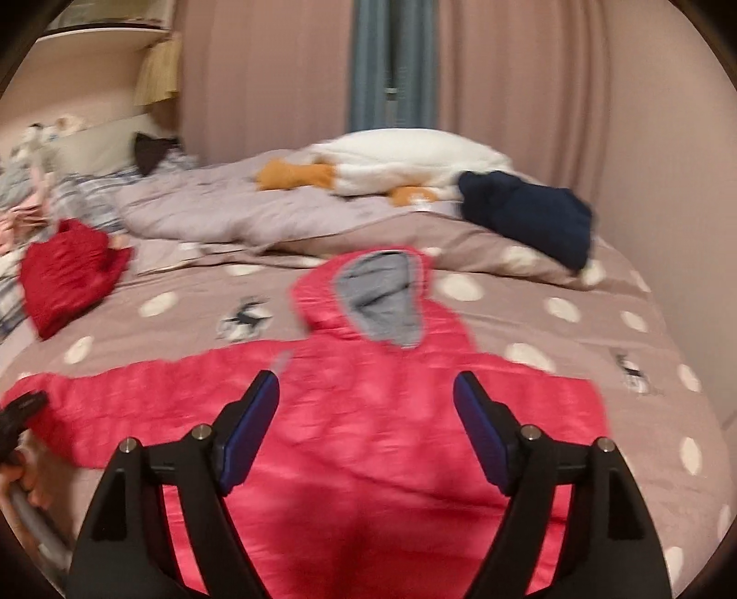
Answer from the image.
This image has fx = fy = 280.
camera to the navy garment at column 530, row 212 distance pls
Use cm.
Approx. 45.6 centimetres
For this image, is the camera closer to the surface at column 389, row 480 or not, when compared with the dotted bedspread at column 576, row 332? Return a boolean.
True
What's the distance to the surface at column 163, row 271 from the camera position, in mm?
Approx. 479 millimetres
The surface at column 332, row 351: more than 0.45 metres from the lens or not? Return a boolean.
False
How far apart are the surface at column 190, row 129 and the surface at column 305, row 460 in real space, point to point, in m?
Approx. 1.666 metres
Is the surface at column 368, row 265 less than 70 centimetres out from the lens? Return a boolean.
True
